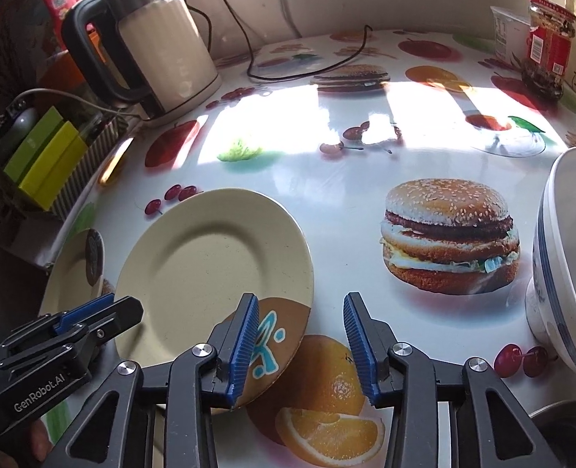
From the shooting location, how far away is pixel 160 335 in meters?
0.15

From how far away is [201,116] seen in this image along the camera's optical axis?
11.75 inches

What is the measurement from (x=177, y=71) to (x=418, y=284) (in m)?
0.37

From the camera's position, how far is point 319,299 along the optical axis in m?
0.14

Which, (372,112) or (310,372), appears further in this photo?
(372,112)

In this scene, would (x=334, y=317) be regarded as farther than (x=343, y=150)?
No

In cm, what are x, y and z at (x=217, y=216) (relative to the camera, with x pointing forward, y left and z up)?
(17.3, 4.8, 1.2)

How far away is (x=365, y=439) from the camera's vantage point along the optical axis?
0.09 metres

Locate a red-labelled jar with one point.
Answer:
(546,46)

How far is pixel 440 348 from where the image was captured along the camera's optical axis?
0.11 m

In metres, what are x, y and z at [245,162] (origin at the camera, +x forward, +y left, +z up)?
(0.219, 0.038, 0.062)

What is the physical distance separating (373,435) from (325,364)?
0.154 feet

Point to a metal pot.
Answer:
[573,440]

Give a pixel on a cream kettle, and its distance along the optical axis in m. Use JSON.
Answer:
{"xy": [159, 50], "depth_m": 0.245}

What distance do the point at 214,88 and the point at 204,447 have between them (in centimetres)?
40.5

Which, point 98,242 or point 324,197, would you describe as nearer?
point 324,197

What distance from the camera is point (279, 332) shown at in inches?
4.69

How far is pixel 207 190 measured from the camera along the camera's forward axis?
21.6 cm

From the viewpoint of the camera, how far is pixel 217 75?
1.126 feet

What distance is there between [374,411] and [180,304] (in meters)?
0.13
